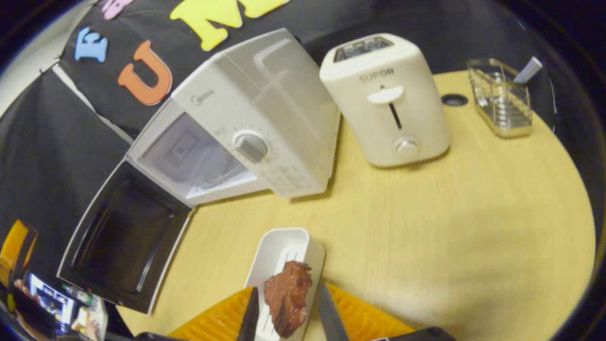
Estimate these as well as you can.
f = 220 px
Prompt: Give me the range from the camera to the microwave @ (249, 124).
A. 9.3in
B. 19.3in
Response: A.

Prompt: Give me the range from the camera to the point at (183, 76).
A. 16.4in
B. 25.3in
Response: B.

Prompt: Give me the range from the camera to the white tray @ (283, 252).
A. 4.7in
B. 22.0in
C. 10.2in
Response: C.

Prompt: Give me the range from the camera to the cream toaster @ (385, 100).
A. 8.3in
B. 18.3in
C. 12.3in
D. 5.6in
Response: A.

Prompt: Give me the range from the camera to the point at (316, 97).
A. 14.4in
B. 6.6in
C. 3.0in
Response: A.

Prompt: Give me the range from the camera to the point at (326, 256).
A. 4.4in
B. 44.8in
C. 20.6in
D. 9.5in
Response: D.

